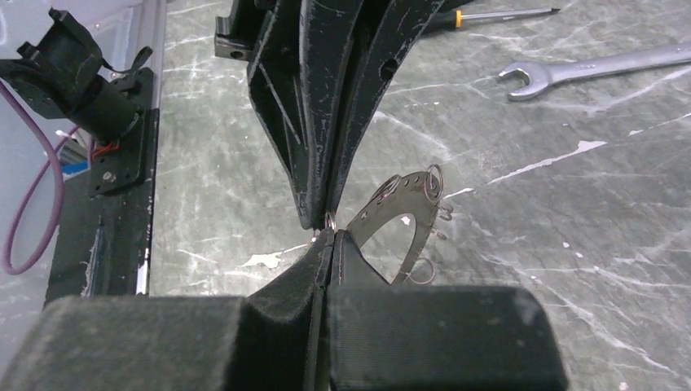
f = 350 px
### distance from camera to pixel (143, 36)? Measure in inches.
21.8

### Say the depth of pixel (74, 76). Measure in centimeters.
36.0

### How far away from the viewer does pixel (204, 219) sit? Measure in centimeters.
36.0

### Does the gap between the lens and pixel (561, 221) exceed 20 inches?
no

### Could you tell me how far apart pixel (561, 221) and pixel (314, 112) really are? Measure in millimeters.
225

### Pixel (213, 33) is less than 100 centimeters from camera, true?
yes

